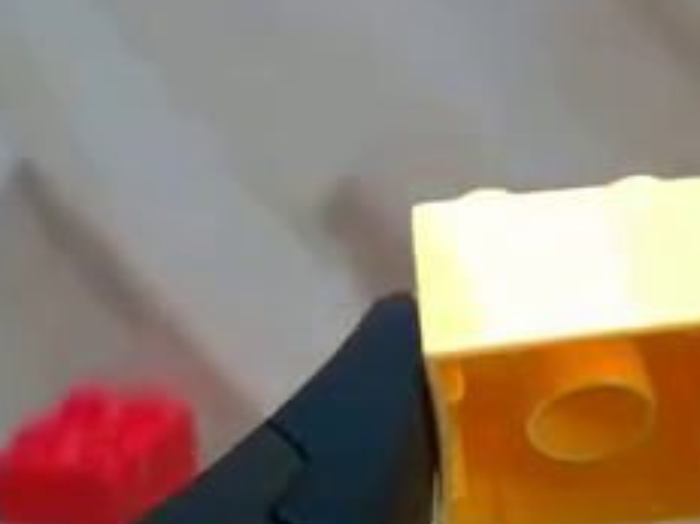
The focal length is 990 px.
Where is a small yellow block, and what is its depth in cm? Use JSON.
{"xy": [601, 307], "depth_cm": 8.8}
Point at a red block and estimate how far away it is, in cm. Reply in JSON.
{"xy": [98, 458], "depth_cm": 20.9}
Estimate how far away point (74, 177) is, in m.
0.227
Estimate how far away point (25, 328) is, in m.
0.239
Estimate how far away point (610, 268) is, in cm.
9.1
